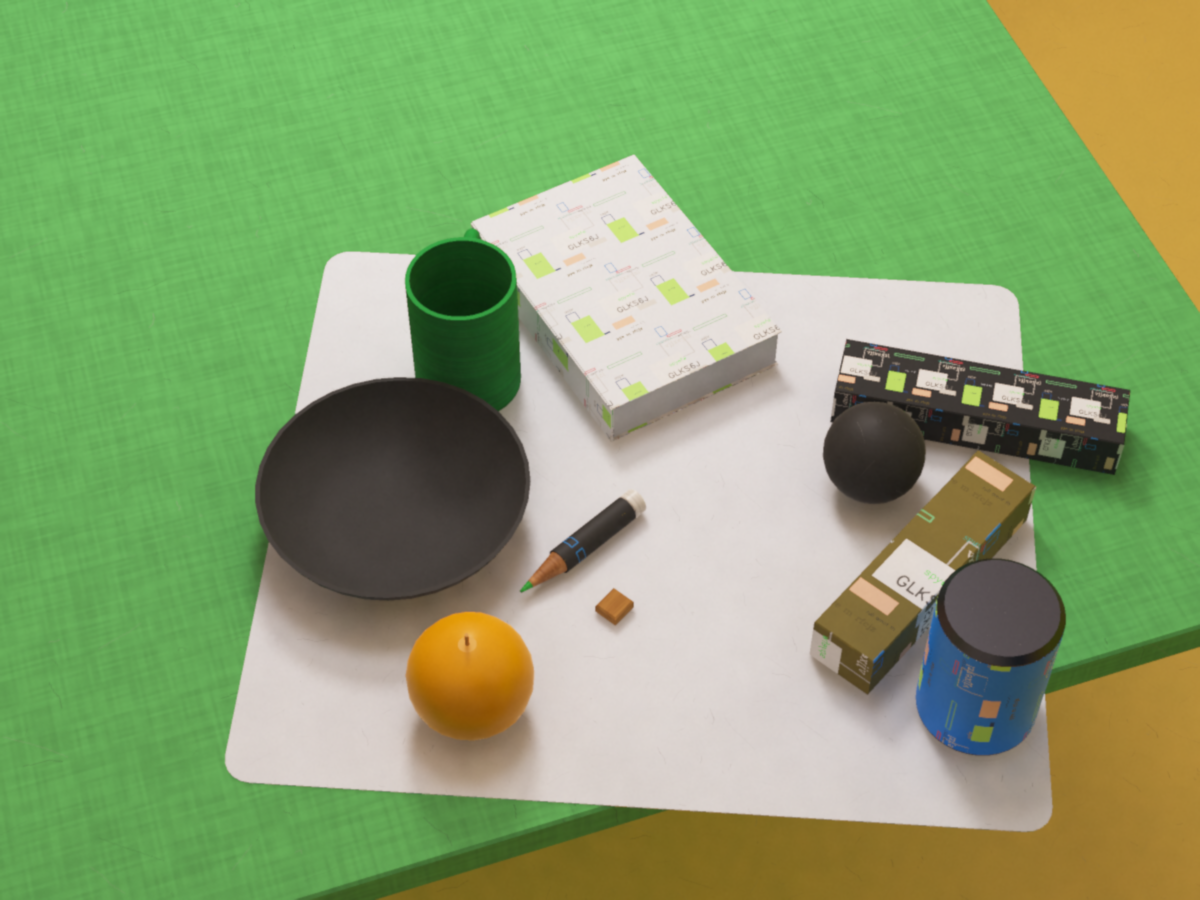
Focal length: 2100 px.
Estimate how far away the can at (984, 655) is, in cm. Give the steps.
Physical span ≈ 7.2 cm
Edges: (928, 638), (1049, 675)
Span in the image = √((1049 − 928)² + (675 − 638)²) = 127 px
Distance = focal length × physical span / span in the image = 2100 × 7.2 / 127 = 119.1 cm
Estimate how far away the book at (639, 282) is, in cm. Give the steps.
Physical span ≈ 14.2 cm
Edges: (545, 352), (702, 236)
Span in the image = √((702 − 545)² + (352 − 236)²) = 195 px
Distance = focal length × physical span / span in the image = 2100 × 14.2 / 195 = 152.9 cm
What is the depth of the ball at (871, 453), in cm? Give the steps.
Physical span ≈ 6.5 cm
Edges: (823, 453), (925, 453)
Span in the image = 925 − 823 = 102 px
Distance = focal length × physical span / span in the image = 2100 × 6.5 / 102 = 133.8 cm
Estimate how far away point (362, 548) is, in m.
1.357
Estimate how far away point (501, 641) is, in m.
1.240
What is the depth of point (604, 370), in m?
1.407
